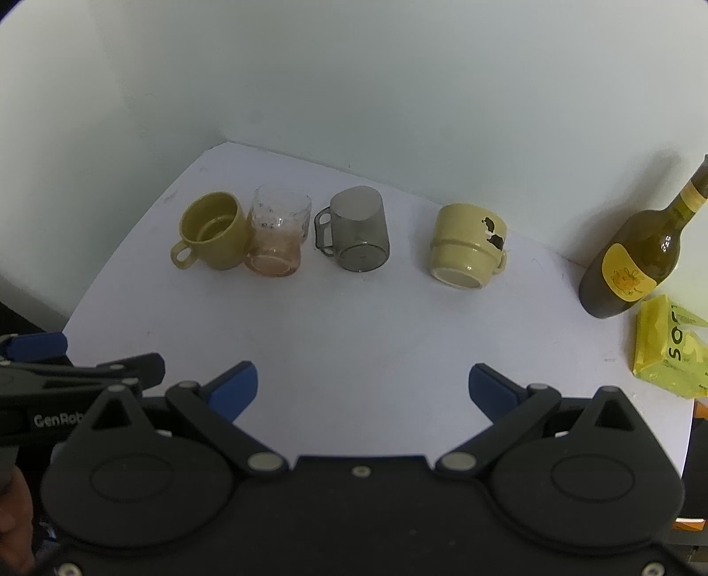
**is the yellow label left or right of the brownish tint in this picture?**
right

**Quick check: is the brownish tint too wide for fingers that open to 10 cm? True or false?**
false

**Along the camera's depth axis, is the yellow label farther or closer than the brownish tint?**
closer

